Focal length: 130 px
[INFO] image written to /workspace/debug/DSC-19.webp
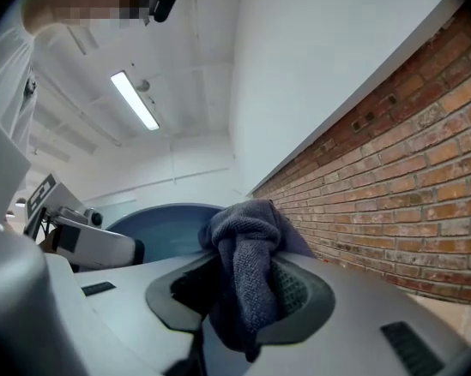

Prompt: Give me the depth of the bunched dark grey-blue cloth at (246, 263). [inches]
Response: 3.1

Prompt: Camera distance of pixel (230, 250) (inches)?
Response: 3.6

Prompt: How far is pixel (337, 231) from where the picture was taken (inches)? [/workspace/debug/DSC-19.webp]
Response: 26.1

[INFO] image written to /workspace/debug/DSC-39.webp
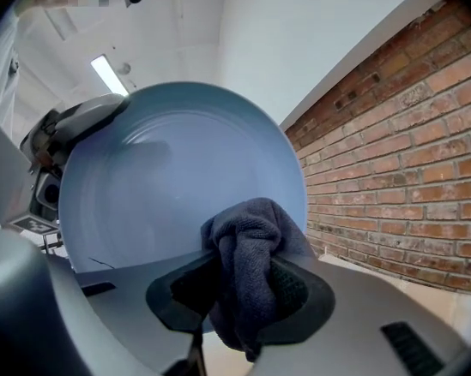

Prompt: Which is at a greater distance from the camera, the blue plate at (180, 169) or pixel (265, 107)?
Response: pixel (265, 107)

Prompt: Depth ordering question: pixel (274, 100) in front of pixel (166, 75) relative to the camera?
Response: yes

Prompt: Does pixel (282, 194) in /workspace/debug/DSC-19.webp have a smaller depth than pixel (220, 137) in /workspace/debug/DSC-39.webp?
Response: no

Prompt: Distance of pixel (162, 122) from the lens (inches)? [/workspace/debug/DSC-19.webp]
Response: 102.3

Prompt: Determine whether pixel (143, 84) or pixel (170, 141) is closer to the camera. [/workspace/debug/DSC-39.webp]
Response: pixel (170, 141)

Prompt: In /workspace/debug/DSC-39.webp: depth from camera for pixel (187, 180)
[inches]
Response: 5.6

